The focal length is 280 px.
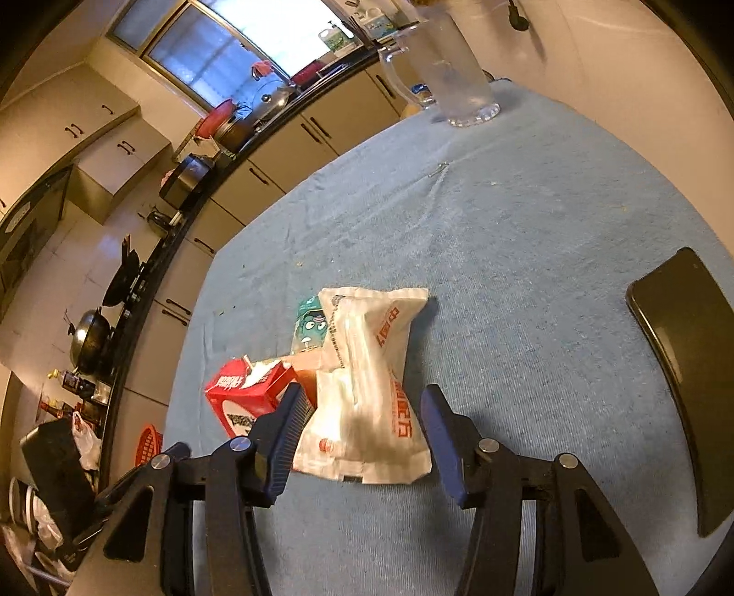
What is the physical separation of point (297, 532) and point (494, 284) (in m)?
0.226

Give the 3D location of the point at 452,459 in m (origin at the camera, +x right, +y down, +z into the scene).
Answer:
(0.027, 0.043, 0.072)

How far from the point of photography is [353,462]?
0.133 metres

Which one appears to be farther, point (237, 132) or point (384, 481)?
point (237, 132)

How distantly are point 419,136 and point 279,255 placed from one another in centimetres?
26.0

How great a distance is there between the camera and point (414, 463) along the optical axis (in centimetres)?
13.3

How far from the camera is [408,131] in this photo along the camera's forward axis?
0.350 m

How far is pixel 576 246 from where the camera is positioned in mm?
144

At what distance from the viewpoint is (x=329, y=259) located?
0.293 meters

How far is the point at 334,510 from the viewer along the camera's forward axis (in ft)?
0.508

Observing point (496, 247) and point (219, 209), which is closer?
point (496, 247)

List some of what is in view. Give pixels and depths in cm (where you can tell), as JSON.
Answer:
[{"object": "black phone", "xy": [688, 367]}, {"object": "white packet", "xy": [372, 390], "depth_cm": 14.1}, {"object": "small teal wrapper", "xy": [310, 328], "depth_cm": 22.7}]

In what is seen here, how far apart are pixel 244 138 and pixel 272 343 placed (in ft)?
5.482

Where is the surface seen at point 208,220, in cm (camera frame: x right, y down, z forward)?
(-84.2, -52.5, 131.4)

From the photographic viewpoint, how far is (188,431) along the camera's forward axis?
31.0 cm

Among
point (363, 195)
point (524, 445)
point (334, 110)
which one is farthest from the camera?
point (334, 110)

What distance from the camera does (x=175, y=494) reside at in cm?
5.4

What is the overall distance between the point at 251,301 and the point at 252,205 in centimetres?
134.4
